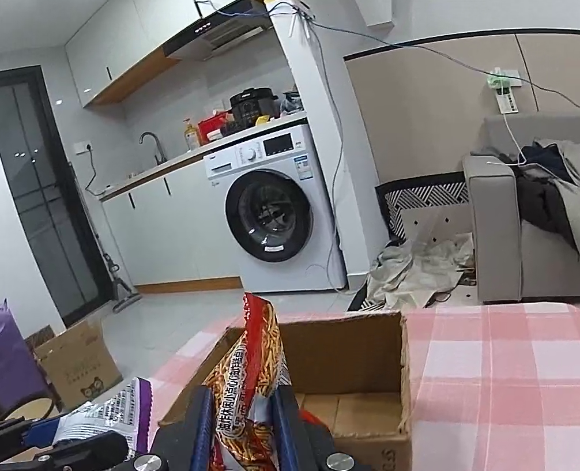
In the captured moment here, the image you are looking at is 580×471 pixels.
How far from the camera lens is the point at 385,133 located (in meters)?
2.281

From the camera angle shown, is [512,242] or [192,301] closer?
[512,242]

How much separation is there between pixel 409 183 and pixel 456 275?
2.275ft

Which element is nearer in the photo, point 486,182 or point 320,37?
point 486,182

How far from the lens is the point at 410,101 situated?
2150 mm

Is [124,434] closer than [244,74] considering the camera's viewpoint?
Yes

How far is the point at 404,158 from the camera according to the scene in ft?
7.484

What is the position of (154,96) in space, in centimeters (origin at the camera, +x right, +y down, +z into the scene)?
(-112.6, -127.8, 280.2)

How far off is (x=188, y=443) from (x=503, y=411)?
0.387 meters

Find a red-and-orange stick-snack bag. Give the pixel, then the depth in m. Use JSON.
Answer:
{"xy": [253, 372], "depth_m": 0.110}

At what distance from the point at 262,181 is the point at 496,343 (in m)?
1.644

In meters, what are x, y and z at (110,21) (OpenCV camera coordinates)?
(-1.354, -1.881, 2.284)

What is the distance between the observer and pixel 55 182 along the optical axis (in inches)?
97.72

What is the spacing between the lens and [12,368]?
1152 mm

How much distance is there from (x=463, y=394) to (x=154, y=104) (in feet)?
10.284

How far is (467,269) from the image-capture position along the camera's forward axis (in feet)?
5.853

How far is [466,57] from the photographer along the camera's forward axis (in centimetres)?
191.8

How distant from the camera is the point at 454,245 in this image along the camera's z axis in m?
2.072
